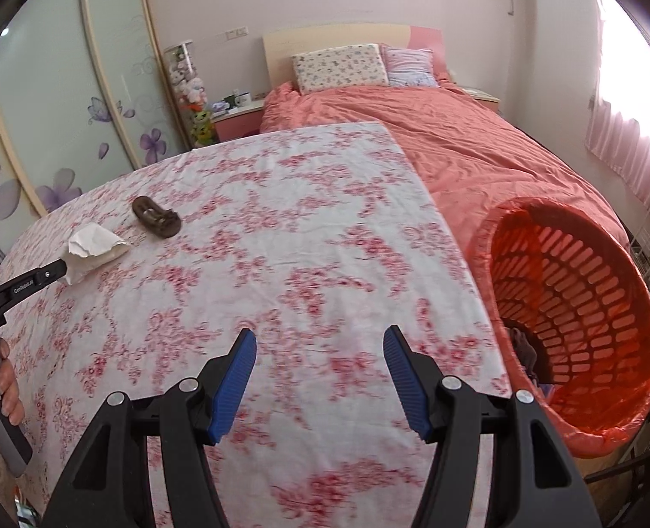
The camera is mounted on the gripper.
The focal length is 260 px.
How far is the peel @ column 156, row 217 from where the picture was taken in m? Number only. 0.247
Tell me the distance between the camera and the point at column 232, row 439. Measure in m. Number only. 0.116
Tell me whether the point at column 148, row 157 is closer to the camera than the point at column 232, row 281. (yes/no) No
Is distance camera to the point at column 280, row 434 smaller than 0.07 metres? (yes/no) No
